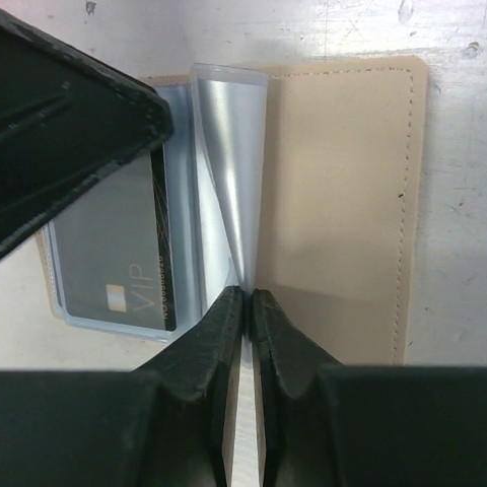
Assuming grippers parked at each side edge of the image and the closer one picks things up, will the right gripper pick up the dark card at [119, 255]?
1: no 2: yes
1
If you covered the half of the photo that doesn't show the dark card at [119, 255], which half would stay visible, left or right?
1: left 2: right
1
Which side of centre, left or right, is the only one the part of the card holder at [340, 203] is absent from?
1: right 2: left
2
